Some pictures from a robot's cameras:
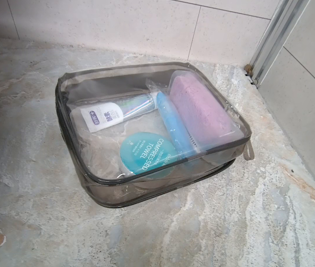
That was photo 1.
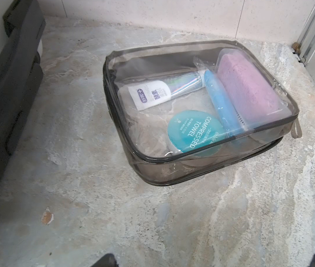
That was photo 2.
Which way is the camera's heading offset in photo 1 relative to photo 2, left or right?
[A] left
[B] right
B
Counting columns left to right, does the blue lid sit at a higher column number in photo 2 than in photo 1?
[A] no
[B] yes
B
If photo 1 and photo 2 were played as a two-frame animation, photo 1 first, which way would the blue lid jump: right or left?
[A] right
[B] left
A
